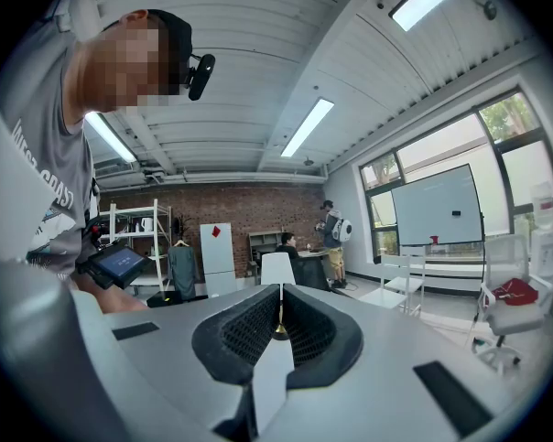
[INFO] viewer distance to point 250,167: 316.8cm.
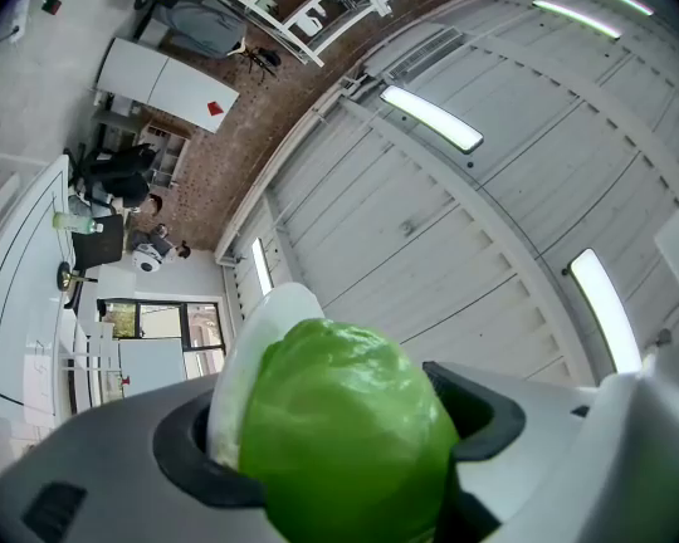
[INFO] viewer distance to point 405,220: 166.8cm.
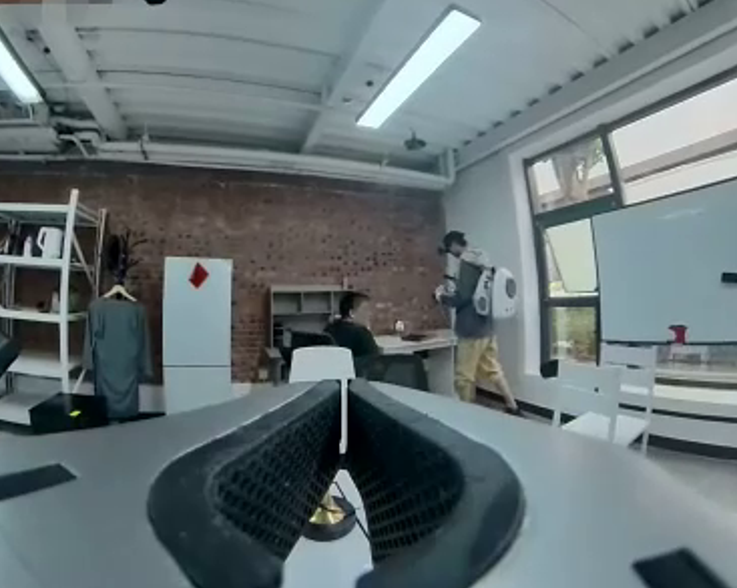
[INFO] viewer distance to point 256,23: 128.1cm.
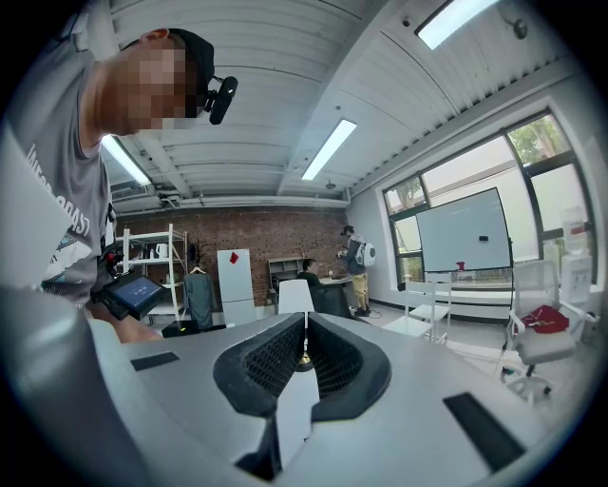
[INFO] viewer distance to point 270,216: 308.8cm.
